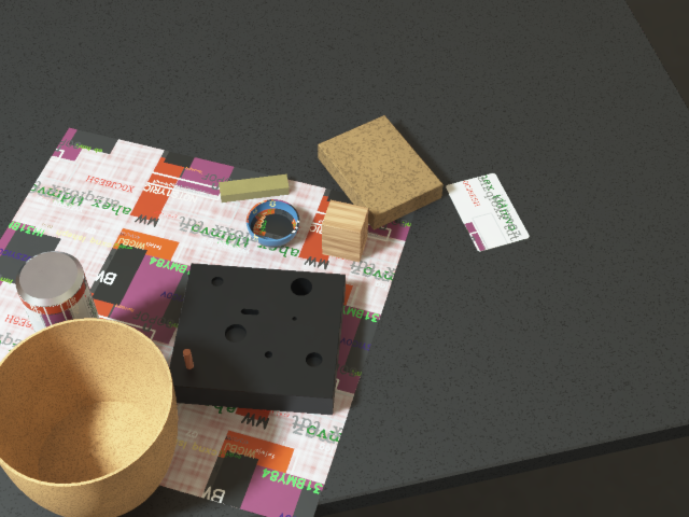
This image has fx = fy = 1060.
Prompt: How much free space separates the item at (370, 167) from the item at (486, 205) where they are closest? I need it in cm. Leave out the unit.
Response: 0.9

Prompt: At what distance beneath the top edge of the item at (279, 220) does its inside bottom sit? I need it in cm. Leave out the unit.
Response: 1.5

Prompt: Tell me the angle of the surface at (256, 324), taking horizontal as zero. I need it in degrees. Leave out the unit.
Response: 0

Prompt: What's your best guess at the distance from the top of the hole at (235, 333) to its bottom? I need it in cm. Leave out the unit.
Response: 0.6

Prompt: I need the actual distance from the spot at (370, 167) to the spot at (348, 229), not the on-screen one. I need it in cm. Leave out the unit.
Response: 10.1

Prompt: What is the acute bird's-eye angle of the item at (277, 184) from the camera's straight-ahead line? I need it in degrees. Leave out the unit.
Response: 80

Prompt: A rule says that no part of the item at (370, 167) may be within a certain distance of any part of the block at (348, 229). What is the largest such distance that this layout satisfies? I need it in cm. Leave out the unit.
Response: 1.1

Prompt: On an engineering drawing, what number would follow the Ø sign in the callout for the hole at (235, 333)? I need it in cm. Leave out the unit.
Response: 1.9

